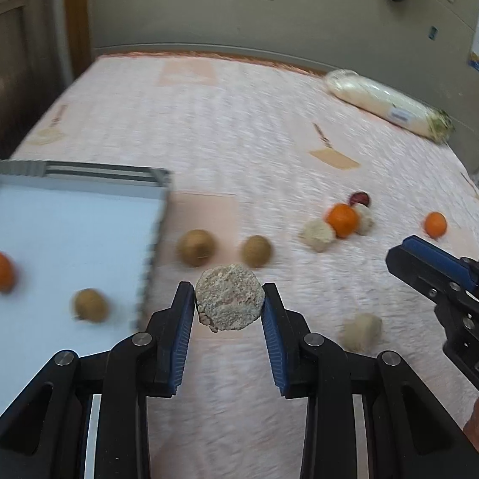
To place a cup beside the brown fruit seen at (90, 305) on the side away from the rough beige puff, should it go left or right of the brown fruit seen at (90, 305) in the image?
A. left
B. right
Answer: A
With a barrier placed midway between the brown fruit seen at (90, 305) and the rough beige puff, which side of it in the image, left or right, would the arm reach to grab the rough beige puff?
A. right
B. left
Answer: A
